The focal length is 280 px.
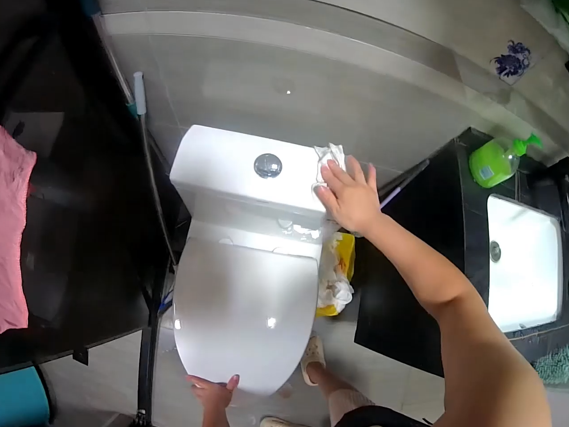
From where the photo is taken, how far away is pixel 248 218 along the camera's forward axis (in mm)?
800

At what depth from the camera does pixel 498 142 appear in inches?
15.82

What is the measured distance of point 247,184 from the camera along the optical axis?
547mm

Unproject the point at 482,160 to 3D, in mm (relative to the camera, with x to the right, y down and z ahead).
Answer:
(394, -102, 434)

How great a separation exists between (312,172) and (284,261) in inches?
11.87

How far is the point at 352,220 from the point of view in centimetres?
48.3

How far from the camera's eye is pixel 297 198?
21.79 inches

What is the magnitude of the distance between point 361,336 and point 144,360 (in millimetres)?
910

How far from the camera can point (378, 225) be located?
465 mm

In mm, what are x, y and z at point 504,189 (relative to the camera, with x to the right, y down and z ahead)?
(523, -53, 497)

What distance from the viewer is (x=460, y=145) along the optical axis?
1.575 ft

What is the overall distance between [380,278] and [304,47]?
2.328 ft

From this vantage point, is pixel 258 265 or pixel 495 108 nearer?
pixel 495 108

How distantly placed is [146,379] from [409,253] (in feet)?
3.924

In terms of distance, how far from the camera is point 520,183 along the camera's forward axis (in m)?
0.494

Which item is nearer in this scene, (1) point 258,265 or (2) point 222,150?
(2) point 222,150

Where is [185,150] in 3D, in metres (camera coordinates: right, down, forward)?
(-0.206, -0.129, 0.532)

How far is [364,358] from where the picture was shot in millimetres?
1101

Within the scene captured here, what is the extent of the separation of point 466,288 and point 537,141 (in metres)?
0.308

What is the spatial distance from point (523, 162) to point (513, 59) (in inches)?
13.35

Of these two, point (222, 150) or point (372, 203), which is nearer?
point (372, 203)
